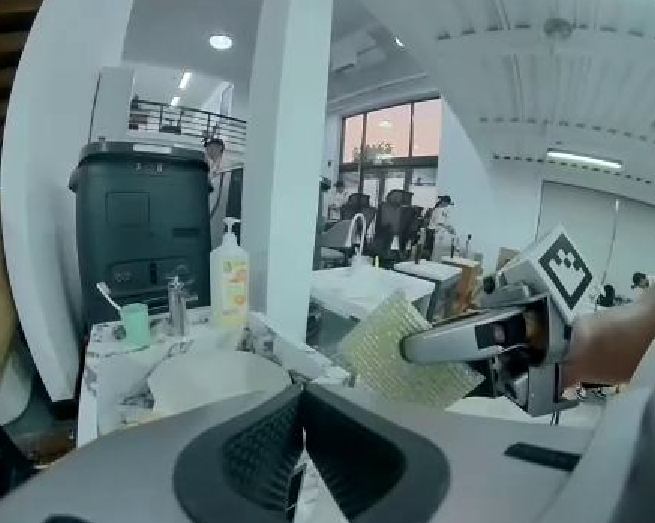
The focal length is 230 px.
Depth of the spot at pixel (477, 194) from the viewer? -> ~192 inches.
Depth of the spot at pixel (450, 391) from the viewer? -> ~7 inches.
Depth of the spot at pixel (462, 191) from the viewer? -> ~199 inches.
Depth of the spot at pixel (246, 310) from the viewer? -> ~25 inches.
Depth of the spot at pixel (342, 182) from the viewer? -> ~263 inches.
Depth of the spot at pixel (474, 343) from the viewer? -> ~6 inches.
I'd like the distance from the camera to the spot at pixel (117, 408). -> ~13 inches.
